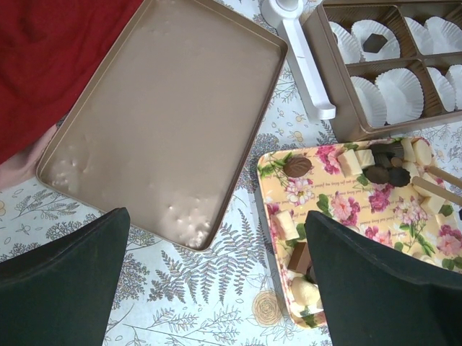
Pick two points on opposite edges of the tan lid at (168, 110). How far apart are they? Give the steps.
Physical size ≈ 20.8 cm
Edges: (92, 77), (250, 146)
Size in the image = sqrt((250 - 92)^2 + (146 - 77)^2) = 172 px
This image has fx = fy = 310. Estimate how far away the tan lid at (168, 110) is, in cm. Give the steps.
Depth = focal length * physical size / size in the image = 310 * 20.8 / 172 = 37.5 cm
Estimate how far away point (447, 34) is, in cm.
54.1
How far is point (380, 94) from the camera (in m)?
0.459
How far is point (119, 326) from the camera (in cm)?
31.3
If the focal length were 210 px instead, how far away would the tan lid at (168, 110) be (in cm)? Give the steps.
Depth = focal length * physical size / size in the image = 210 * 20.8 / 172 = 25.4 cm
